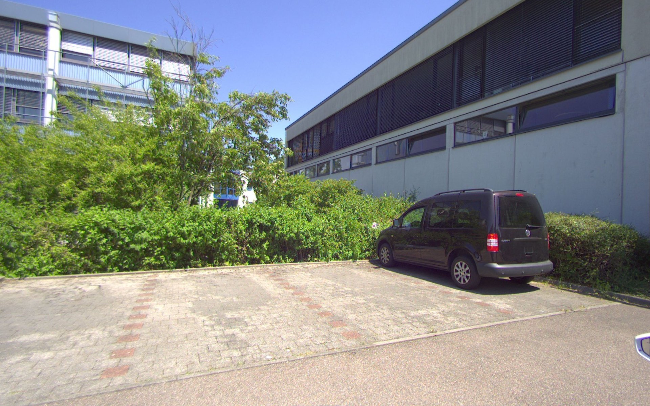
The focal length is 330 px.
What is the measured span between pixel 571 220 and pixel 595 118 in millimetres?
3577

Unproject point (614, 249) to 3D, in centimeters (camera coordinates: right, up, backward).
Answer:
(533, -79, -620)

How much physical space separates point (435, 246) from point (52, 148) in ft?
29.6

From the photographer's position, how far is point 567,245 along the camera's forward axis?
278 inches

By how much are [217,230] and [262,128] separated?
21.7 ft

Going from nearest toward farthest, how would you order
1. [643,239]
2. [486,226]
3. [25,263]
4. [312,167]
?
[486,226], [25,263], [643,239], [312,167]

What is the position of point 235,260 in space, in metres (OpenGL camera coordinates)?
(-2.40, -1.37, -8.72)

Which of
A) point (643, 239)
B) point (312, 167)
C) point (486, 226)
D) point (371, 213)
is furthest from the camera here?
point (312, 167)

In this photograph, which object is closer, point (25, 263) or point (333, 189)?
point (25, 263)

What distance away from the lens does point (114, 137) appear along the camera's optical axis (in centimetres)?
821

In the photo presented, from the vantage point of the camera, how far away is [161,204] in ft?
24.9

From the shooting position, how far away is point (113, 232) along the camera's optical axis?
284 inches

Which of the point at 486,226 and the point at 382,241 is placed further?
the point at 382,241

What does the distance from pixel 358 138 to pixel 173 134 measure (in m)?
13.0

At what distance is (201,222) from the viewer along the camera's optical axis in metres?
7.80

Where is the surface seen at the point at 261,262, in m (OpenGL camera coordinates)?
(-1.77, -1.46, -8.97)

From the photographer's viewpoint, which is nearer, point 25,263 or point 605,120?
point 25,263

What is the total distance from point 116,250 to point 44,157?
278cm

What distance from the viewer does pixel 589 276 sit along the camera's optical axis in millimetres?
6516

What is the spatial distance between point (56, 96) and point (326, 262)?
24.8ft

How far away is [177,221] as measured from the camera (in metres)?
7.68

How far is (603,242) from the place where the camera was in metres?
6.39

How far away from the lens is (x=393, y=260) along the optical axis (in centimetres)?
934
